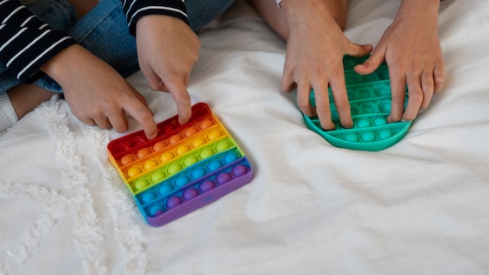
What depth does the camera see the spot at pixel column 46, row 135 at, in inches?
33.6 inches.

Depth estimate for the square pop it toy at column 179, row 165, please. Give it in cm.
79.9 centimetres.

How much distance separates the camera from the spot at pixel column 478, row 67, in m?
0.840 metres.

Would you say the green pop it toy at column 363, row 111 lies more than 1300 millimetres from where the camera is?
No.

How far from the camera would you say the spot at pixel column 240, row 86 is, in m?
0.863 metres.

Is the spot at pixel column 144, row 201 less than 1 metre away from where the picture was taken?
Yes.

